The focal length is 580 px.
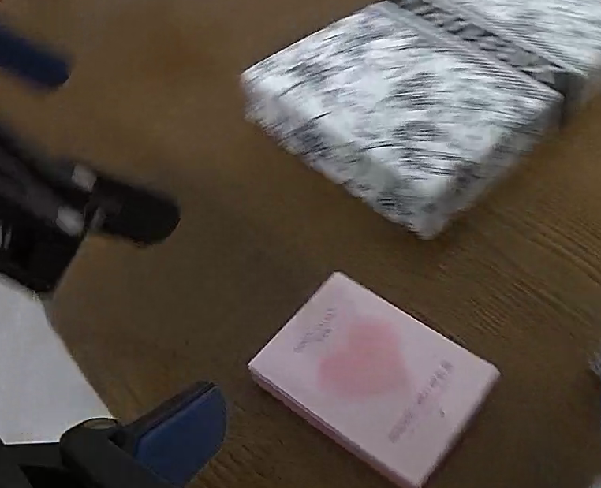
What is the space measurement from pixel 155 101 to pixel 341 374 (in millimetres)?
260

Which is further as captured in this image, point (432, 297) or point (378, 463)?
point (432, 297)

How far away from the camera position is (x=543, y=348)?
26.7 centimetres

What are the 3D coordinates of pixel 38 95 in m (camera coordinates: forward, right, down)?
(0.441, -0.221, -0.119)

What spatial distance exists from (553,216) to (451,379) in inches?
5.21

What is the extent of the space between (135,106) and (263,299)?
0.20 metres

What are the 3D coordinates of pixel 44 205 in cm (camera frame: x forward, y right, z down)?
(11.6, -5.5, -0.8)

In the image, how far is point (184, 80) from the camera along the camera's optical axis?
42.6 cm

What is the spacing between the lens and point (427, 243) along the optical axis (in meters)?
0.31

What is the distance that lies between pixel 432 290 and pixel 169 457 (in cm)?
21.5

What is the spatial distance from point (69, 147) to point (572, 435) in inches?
14.26

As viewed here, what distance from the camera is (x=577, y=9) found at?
15.50 inches

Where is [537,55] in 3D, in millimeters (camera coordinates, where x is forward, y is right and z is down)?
(356, 155, -128)

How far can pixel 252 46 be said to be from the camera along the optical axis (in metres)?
0.45

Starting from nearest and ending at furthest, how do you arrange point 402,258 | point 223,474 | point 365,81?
point 223,474, point 402,258, point 365,81

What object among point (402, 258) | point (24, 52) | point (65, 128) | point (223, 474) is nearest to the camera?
point (24, 52)

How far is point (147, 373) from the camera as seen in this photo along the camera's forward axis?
0.923 feet

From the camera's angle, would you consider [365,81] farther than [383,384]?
Yes

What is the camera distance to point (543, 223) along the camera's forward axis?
315mm

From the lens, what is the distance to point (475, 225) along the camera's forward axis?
1.043 ft

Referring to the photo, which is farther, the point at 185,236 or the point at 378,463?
the point at 185,236

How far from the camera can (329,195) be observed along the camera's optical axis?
0.34 m

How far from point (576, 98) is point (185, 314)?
28.6 centimetres
